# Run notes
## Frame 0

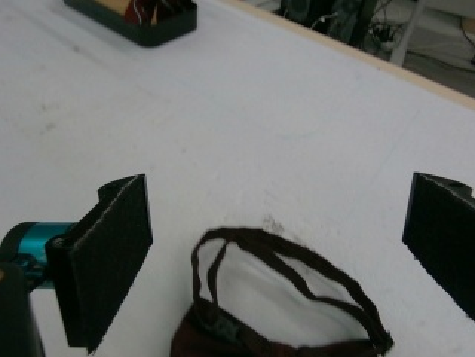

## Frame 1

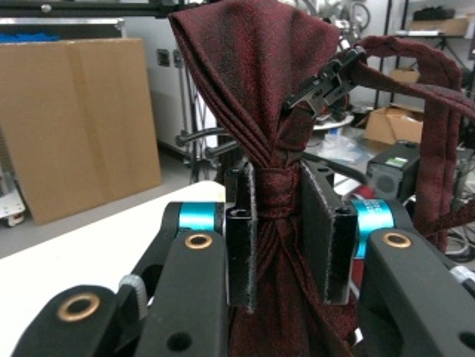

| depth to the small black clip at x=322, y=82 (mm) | 112 |
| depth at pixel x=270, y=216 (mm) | 110 |
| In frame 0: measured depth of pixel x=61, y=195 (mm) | 254 |
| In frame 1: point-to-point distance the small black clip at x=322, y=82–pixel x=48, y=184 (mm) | 1914 |
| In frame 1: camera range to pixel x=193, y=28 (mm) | 106 |
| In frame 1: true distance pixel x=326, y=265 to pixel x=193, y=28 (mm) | 84 |
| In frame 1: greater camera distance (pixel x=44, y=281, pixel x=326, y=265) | pixel x=44, y=281 |
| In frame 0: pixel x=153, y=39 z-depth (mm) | 399 |
